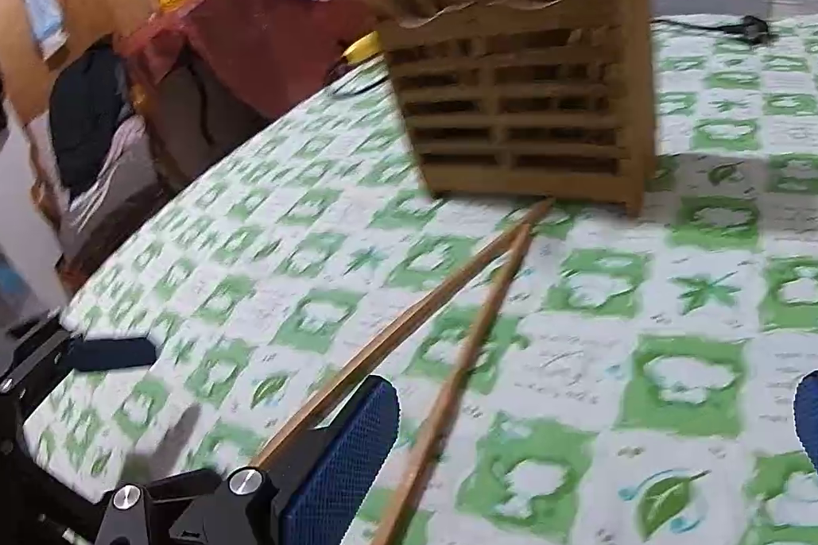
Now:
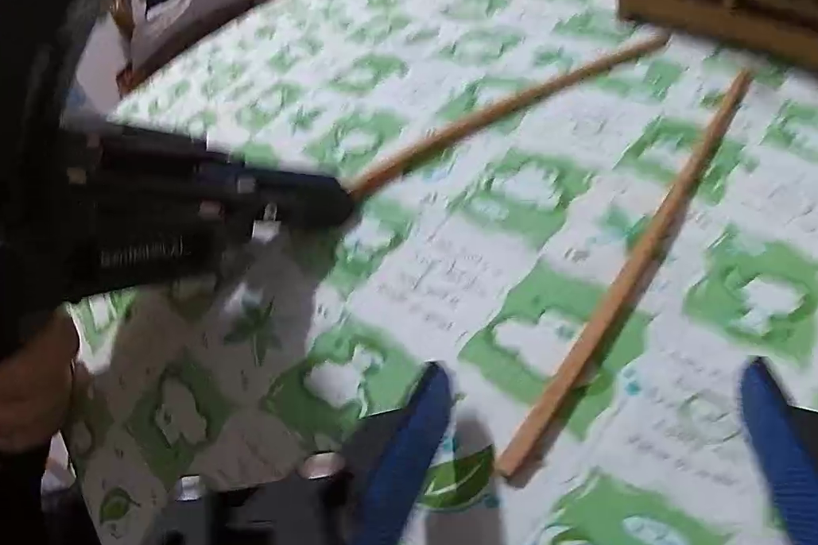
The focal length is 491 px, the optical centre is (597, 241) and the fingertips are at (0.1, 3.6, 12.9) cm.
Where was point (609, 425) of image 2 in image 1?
out of view
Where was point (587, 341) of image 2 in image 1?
[380, 538]
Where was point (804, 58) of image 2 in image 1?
[592, 196]
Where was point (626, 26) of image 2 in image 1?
[431, 204]
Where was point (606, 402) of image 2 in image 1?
out of view
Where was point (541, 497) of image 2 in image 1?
out of view
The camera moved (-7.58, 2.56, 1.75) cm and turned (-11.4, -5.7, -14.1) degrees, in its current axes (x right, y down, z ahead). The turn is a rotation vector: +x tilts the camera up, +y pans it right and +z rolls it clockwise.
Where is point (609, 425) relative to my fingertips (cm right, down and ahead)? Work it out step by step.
Same point in image 1: out of view, so can't triangulate
Depth ≈ 12.4 cm
Right of the camera ≈ 0.3 cm
Down from the camera ≈ 4.9 cm
From the fingertips = (right, down, depth) − fingertips = (0.3, 4.9, 12.4) − (0.1, 3.6, 12.9) = (0.2, 1.3, -0.5) cm
Between the fingers? maybe
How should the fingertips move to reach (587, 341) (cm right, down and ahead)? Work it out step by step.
Same point in image 1: (380, 538)
Lens distortion: too large to triangulate
Depth ≈ 14.0 cm
Right of the camera = (x − centre x) × depth / focal length = (587 − 597) × 14.0 / 491 = -0.3 cm
Down from the camera = (y − centre y) × depth / focal length = (341 − 241) × 14.0 / 491 = 2.9 cm
From the fingertips = (right, down, depth) − fingertips = (-0.3, 2.9, 14.0) − (0.1, 3.6, 12.9) = (-0.4, -0.7, 1.1) cm
Between the fingers? maybe
